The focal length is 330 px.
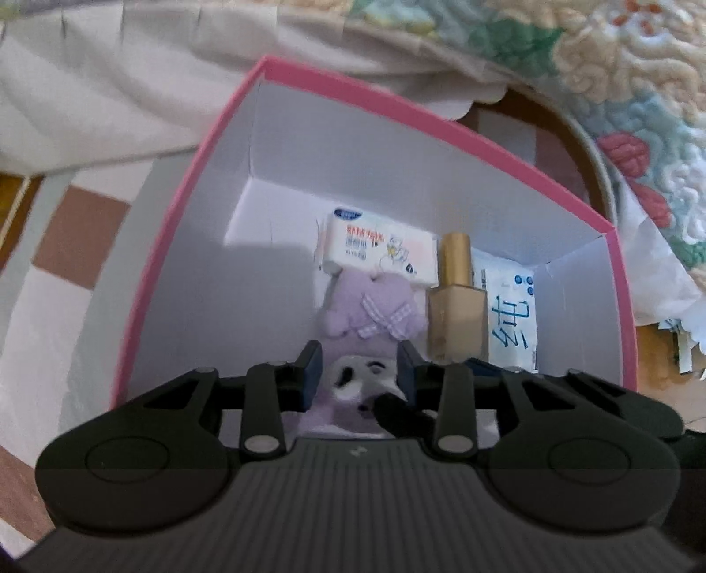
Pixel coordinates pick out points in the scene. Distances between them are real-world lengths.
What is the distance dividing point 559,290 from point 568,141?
0.129 metres

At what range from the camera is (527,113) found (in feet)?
0.727

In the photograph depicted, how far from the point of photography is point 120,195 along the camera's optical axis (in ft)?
0.612

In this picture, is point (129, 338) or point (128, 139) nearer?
point (129, 338)

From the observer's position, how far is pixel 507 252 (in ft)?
0.865

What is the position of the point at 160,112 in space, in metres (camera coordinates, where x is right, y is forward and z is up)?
(-0.132, 0.176, 0.110)

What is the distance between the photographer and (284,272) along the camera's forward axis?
0.702 feet

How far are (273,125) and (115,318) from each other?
0.154 metres

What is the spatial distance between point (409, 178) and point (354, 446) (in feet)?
0.583

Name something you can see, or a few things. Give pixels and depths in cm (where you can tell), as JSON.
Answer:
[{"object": "checked rug", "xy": [66, 246]}, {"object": "pink box", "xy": [439, 123], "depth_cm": 16.3}, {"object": "purple plush", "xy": [369, 308], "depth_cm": 19.8}]

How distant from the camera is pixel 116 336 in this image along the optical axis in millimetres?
160

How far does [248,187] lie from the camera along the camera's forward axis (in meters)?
0.223

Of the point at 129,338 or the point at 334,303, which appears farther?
the point at 334,303

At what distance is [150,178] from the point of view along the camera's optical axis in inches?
7.83

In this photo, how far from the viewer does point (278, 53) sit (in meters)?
0.179

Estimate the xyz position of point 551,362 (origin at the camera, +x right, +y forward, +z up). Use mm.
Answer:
(169, 239, -76)

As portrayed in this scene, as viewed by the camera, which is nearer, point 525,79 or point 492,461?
point 492,461

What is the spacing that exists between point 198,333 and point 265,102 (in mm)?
139
